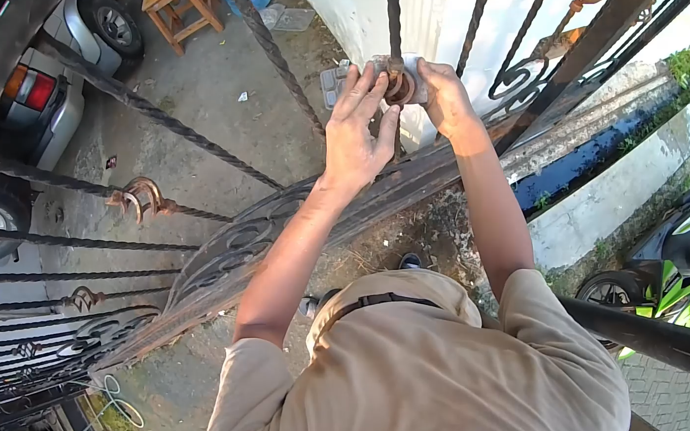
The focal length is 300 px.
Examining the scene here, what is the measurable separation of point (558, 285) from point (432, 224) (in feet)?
2.934

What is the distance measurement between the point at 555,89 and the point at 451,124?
0.302 m

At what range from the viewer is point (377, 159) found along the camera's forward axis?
1.114 feet

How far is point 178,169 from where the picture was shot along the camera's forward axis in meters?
1.466

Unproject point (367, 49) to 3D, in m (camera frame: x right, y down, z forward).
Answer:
(0.066, -0.630, 1.016)

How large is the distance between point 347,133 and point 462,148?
169 mm

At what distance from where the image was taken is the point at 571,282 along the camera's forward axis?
1394 mm

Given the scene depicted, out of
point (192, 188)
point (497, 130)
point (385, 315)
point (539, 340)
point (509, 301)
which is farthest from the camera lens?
point (192, 188)

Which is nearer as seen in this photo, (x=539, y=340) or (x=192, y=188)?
(x=539, y=340)

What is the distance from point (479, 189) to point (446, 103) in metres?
0.126

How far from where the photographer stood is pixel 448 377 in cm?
23.8

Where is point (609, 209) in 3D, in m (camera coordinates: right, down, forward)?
(1.674, -0.075, 1.383)

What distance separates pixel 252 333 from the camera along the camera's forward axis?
1.143 feet

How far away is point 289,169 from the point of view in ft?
4.717

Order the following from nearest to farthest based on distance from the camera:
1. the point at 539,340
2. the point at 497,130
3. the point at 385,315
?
the point at 539,340, the point at 385,315, the point at 497,130

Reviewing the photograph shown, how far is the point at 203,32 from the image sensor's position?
5.115 feet

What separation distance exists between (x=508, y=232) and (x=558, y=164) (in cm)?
206.2

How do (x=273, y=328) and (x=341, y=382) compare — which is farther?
(x=273, y=328)

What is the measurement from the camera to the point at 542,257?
1443 mm

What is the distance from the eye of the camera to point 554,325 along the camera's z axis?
0.243 metres

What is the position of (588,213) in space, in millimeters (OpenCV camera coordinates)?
(1507, -42, 1438)

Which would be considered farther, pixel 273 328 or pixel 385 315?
pixel 385 315

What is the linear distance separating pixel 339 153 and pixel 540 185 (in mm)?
2133
